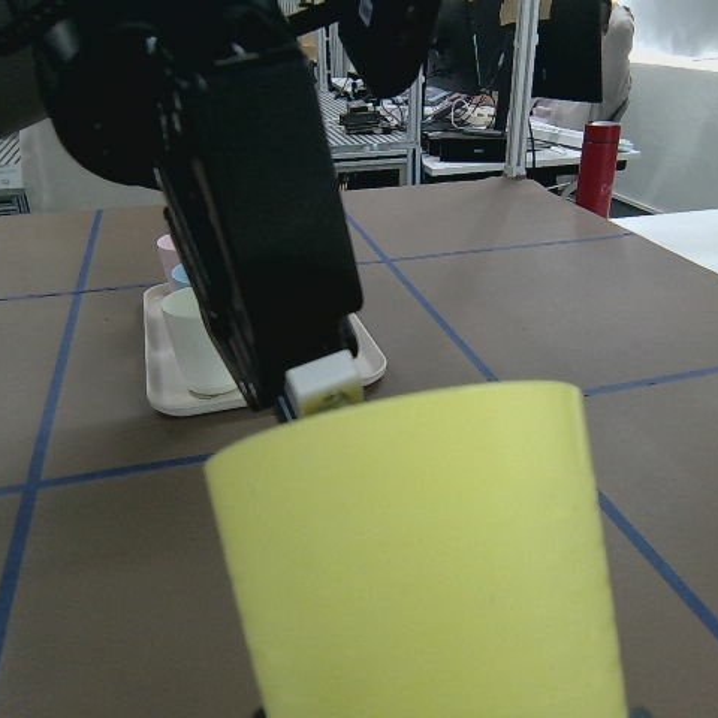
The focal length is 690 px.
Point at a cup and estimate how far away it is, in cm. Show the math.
Location: (205, 374)
Edge pixels: (169, 295), (215, 396)
Size in the image = sqrt((215 - 169)^2 + (396 - 295)^2) = 111 px
Actual size ≈ 9.8 cm
Depth = focal length * actual size / size in the image = 690 * 9.8 / 111 = 60.9 cm
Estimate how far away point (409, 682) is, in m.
0.12
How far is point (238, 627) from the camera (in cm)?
40.0
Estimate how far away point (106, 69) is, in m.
0.20
